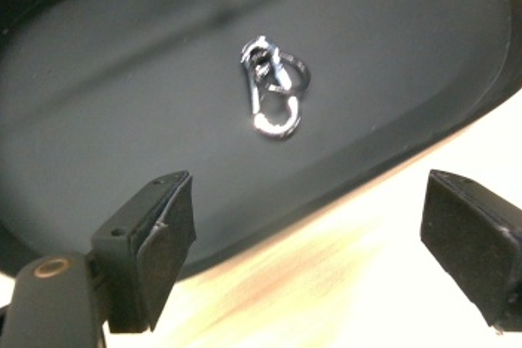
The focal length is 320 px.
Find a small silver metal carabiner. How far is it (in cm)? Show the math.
Location: (263, 58)
Endpoints: (270, 40), (289, 133)
Span in pixels = √((289 − 270)² + (133 − 40)²) = 95 px
Physical span ≈ 5.0 cm
Distance = focal length × physical span / span in pixels = 320 × 5.0 / 95 = 16.8 cm
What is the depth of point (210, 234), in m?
0.153
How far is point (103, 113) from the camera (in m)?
0.155
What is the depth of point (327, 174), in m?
0.162
